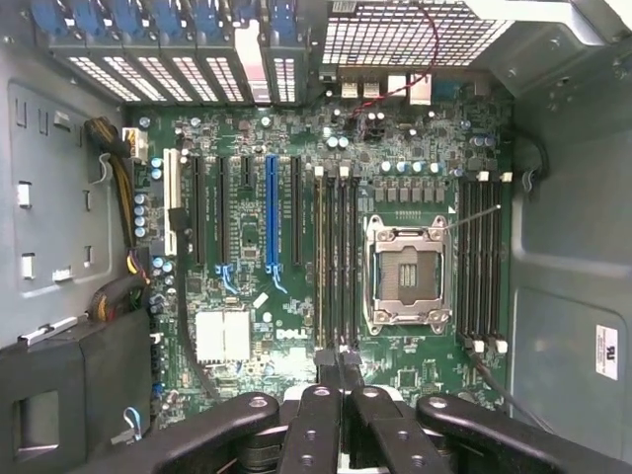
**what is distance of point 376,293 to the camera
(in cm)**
33 cm from the camera.

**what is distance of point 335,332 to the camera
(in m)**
It's roughly 0.33 m from the lens.

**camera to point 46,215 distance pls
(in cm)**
Roughly 22 cm.

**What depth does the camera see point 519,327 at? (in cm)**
33 cm from the camera.

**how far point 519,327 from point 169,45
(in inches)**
Best guess: 13 in.

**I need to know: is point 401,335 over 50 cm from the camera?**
No

